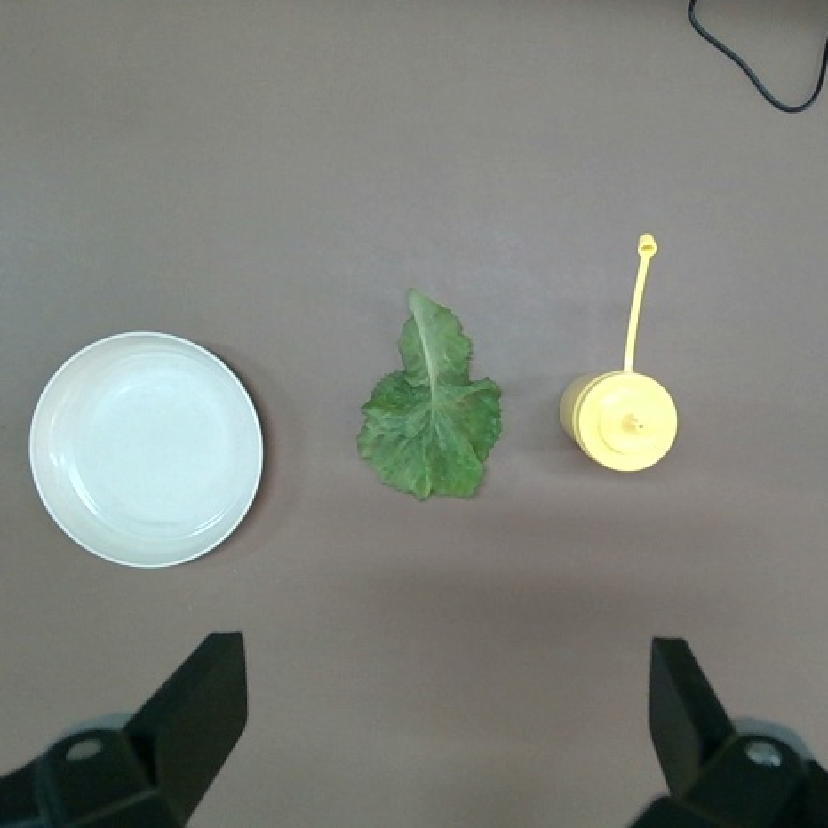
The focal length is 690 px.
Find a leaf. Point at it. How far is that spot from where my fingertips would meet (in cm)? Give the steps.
Where the fingertips would meet: at (454, 654), depth ≈ 16.4 cm
Leaf: at (430, 432), depth ≈ 58.0 cm
Ahead = object depth - fingertip depth = 58.0 - 16.4 = 41.6 cm
Right of the fingertips ≈ -4.7 cm
Down from the fingertips ≈ -3.6 cm
Distance = √(ahead² + right² + down²) = √(41.6² + (-4.7)² + (-3.6)²) = 42.0 cm
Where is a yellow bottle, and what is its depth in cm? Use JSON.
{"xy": [621, 414], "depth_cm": 42.0}
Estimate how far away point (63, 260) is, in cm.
59.4
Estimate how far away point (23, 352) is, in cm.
59.7
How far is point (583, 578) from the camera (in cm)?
59.9
